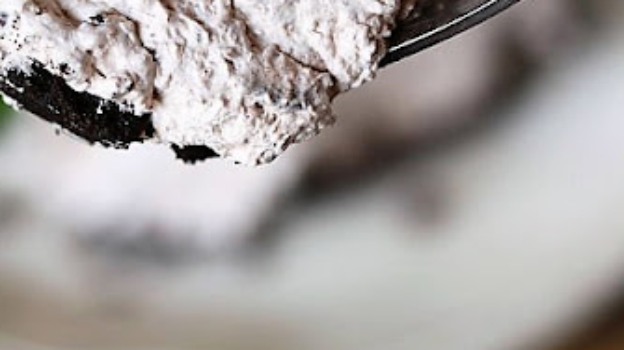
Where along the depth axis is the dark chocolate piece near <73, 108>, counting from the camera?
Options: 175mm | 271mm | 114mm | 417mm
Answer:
271mm
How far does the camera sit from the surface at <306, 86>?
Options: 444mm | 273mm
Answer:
273mm
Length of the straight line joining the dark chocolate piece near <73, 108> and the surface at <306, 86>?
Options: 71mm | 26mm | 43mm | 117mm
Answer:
26mm
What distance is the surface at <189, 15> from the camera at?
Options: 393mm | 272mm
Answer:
272mm
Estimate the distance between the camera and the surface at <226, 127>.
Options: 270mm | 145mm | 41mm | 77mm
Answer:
270mm
